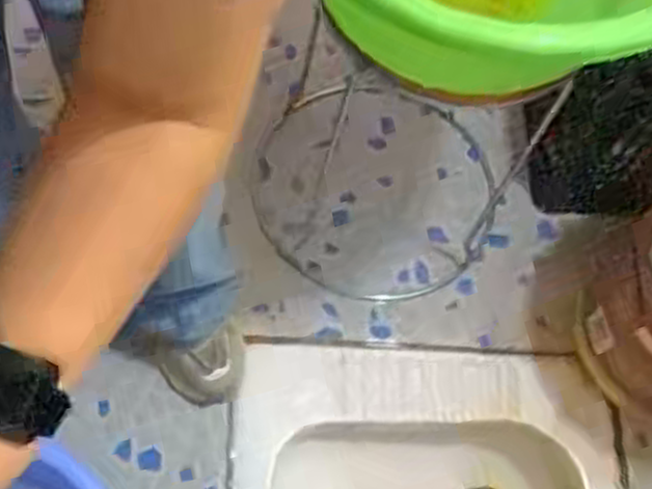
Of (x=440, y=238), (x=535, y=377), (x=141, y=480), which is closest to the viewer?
(x=141, y=480)

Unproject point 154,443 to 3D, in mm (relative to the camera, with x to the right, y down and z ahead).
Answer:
(-223, 259, 1043)

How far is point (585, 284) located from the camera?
47.73 inches

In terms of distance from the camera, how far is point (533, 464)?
1258 millimetres

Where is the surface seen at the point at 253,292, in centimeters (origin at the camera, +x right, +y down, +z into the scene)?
(-10.2, 6.8, 116.7)

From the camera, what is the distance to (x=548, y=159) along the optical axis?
4.258 feet

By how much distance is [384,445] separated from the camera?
133.8cm

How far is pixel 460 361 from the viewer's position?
46.78 inches

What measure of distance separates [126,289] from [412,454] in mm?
1036

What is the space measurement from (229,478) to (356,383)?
21.9 centimetres

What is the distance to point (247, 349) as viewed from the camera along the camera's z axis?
1110 millimetres

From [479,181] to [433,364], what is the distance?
313 millimetres

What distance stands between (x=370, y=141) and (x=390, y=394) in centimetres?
40.7

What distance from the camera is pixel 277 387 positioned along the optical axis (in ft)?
3.64

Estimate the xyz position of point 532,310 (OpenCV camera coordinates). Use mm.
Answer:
(298, 100, 1260)

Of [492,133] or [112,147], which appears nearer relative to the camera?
[112,147]

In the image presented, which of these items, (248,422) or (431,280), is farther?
(431,280)

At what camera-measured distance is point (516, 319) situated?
1230 millimetres

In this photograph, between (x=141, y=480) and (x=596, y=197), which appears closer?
(x=141, y=480)

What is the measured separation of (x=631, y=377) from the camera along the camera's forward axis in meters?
1.10

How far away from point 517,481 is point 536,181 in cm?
45.0

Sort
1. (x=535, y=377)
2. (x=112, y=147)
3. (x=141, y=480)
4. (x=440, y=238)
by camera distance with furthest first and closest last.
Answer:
(x=440, y=238)
(x=535, y=377)
(x=141, y=480)
(x=112, y=147)

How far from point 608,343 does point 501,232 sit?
24.0cm
